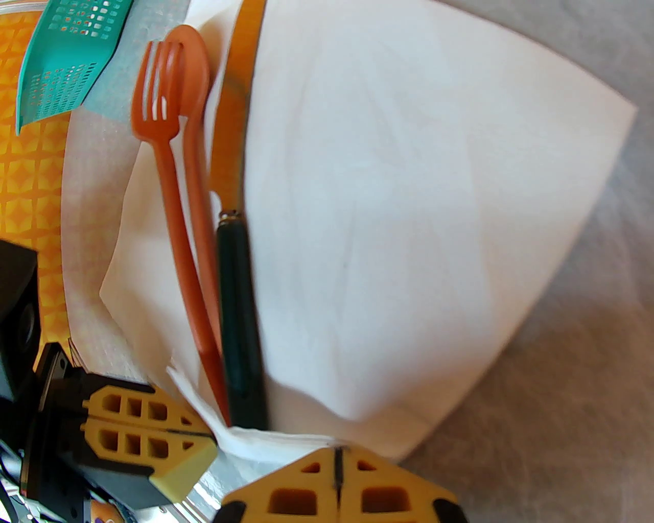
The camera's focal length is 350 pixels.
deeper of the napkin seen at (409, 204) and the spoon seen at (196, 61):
The spoon
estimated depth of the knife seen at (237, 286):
4.2 in
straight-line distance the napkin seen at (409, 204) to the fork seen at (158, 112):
4.4 in
